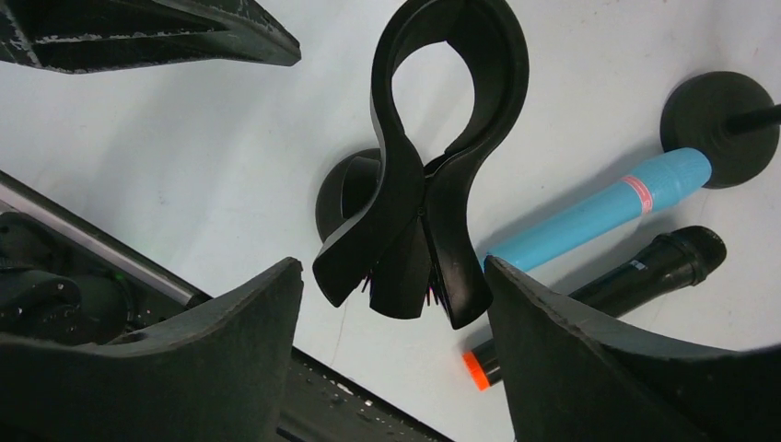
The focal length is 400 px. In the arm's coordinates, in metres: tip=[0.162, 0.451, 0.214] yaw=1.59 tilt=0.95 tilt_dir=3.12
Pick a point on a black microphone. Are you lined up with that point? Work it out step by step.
Black microphone: at (673, 264)
Going straight down, the gripper lands at: (392, 267)
Offset right in the picture ~ 0.242 m
Offset up in the picture ~ -0.007 m
Picture right, in the arm's axes = (cos(yaw), sin(yaw)) = (cos(1.59), sin(1.59)) = (-0.019, 1.000)
Picture up, in the arm's axes = (-sin(yaw), cos(yaw)) = (-1.000, -0.019)
Move = offset right * picture right + offset up * picture up = 0.242 * (-0.019, 1.000) + (-0.007) * (-1.000, -0.019) = (0.002, 0.242) m
Target = tip + move = (0.162, 0.451) + (0.002, 0.242) = (0.164, 0.693) m
Distance to move = sqrt(0.002**2 + 0.242**2) = 0.242 m
Lined up (within 0.02 m)? 0.242 >= 0.02, so no
